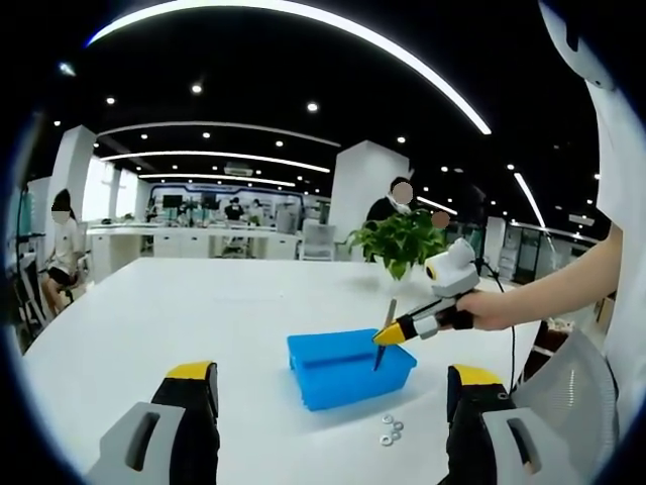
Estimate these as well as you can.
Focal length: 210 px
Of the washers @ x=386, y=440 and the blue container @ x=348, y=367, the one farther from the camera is the blue container.
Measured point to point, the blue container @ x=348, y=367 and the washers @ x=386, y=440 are 152 mm apart.
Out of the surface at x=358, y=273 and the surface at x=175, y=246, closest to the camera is the surface at x=358, y=273.
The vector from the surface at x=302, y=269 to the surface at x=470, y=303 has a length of 841 mm.
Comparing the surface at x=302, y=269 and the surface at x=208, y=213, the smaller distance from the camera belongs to the surface at x=302, y=269.
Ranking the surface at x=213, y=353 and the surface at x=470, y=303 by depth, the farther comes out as the surface at x=213, y=353.
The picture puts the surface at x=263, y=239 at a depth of 2851 mm.
